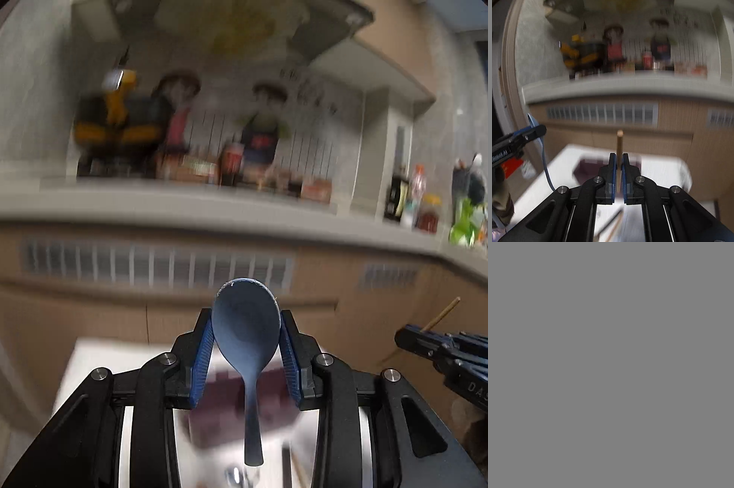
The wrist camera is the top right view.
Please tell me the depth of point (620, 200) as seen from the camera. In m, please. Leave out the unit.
0.29
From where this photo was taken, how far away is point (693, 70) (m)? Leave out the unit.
0.70
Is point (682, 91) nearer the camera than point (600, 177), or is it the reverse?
point (600, 177)
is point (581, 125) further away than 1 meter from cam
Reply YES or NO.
NO
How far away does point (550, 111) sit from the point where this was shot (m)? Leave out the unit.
0.58
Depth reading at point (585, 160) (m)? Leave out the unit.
0.35
